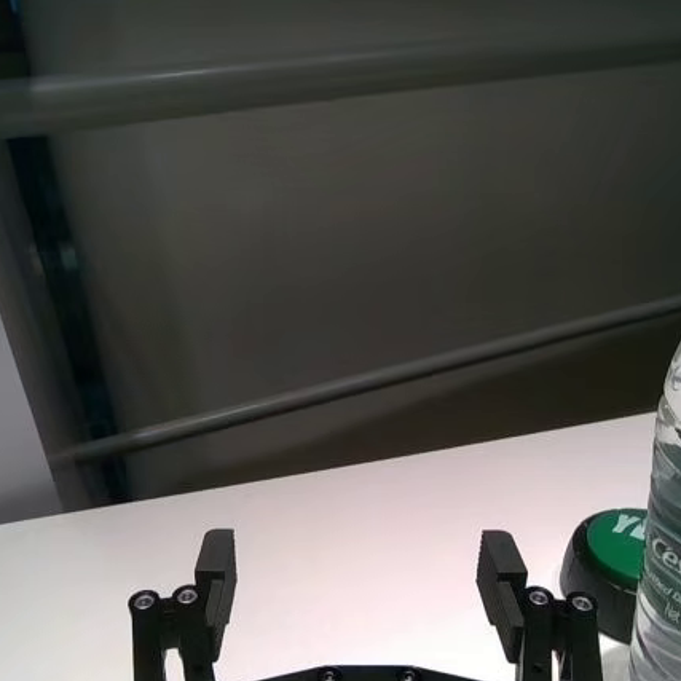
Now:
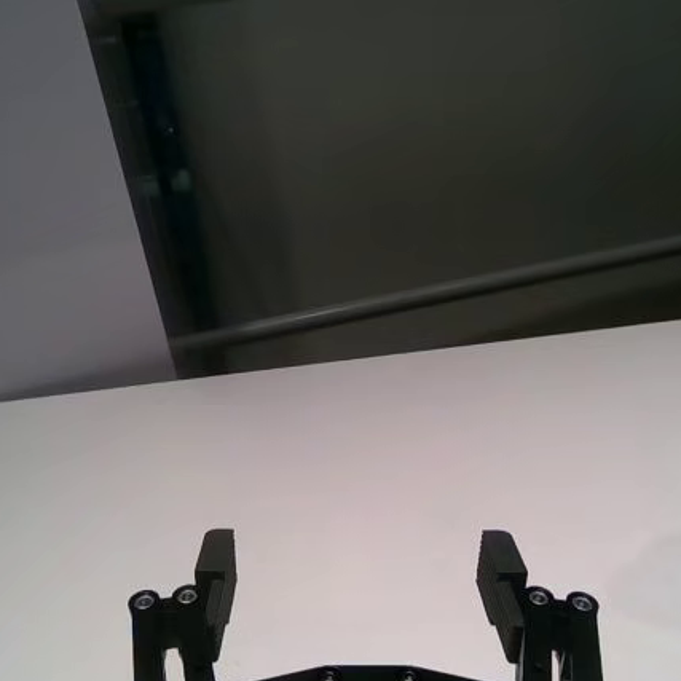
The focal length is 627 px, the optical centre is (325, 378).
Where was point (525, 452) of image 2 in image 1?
[403, 590]
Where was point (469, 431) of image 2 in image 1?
[352, 566]
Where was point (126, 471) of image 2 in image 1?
[5, 626]
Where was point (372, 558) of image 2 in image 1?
out of view
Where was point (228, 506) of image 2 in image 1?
[112, 667]
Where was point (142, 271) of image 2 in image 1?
[27, 399]
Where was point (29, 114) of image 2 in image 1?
out of view
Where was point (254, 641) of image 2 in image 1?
out of view
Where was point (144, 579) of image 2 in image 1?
out of view
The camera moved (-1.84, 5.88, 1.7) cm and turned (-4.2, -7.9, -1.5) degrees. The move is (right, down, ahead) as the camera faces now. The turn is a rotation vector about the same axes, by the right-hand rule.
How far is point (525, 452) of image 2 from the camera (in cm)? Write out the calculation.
In image 1: (403, 590)
Lens distortion: small
Without the rotation = (403, 590) rotated by (4.2, 7.9, 1.5) degrees = (485, 548)
Shift in y = 548 - 452 = 96 px
Pixels from centre = 548 - 378 = 170 px
Depth = (focal length · move down - pixels from centre · move ahead) / shift = (627 · 5.88 - 170 · 1.7) / 96 = (3686.76 - 289) / 96 = 3397.76 / 96 = 35.4 cm
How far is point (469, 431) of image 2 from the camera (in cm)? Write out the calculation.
In image 1: (352, 566)
Lens distortion: small
Without the rotation = (352, 566) rotated by (4.2, 7.9, 1.5) degrees = (434, 521)
Shift in y = 521 - 431 = 90 px
Pixels from centre = 521 - 378 = 143 px
Depth = (focal length · move down - pixels from centre · move ahead) / shift = (627 · 5.88 - 143 · 1.7) / 90 = (3686.76 - 243.1) / 90 = 3443.66 / 90 = 38.3 cm
